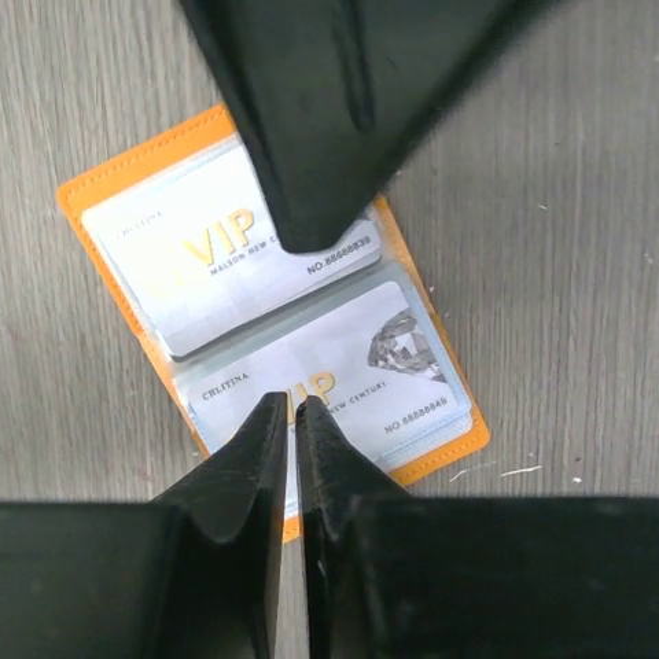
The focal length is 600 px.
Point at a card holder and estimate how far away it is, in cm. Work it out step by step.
Pixel: (317, 321)
Endpoints: (159, 374), (405, 246)
Size in pixels = √((405 − 159)² + (374 − 246)²) = 277 px
Actual size ≈ 10.2 cm
Distance = focal length × actual size ÷ size in pixels = 600 × 10.2 ÷ 277 = 22.1 cm
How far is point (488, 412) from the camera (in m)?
0.237
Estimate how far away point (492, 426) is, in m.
0.238
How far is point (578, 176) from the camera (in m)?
0.220
